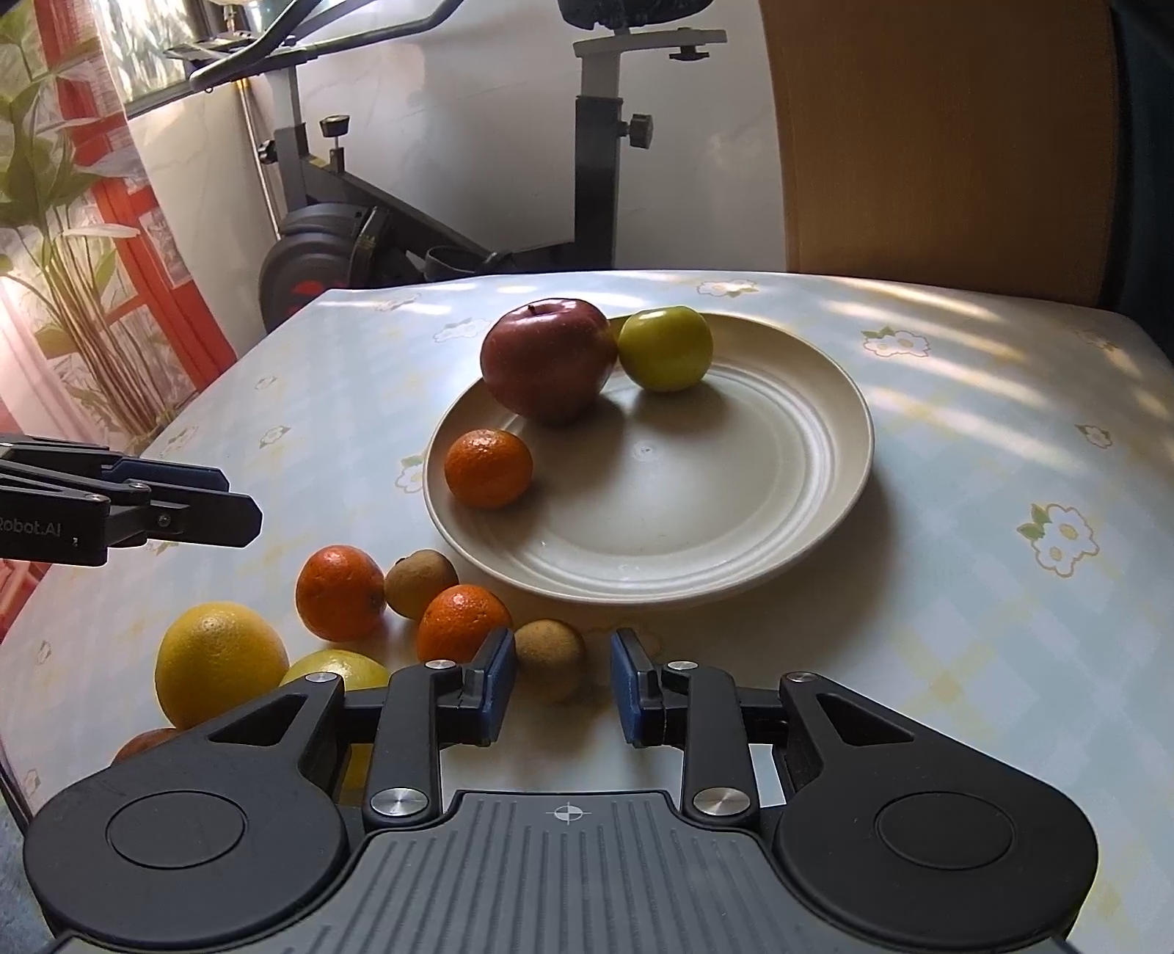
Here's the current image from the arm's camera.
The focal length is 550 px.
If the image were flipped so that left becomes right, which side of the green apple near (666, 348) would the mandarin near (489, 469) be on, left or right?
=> right
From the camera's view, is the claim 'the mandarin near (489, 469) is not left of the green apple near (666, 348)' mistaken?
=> yes
